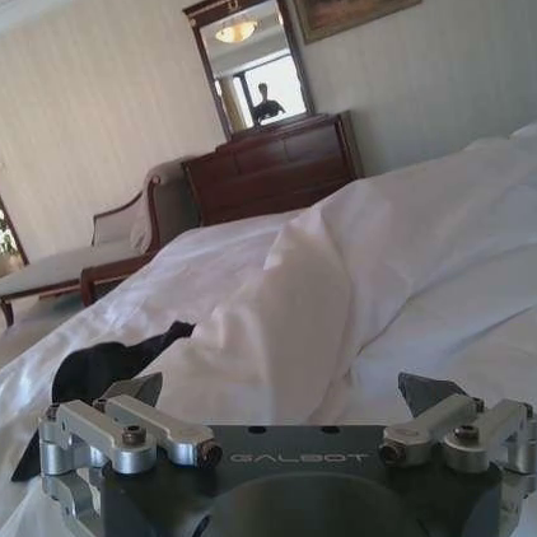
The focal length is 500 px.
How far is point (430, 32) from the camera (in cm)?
319.1
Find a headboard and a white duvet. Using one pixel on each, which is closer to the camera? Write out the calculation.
Headboard: pixel (279, 169), depth ≈ 327.8 cm
White duvet: pixel (490, 267), depth ≈ 53.0 cm
Comparison: 53.0 < 327.8
Answer: white duvet
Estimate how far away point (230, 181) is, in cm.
340.2
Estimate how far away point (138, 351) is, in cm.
80.0
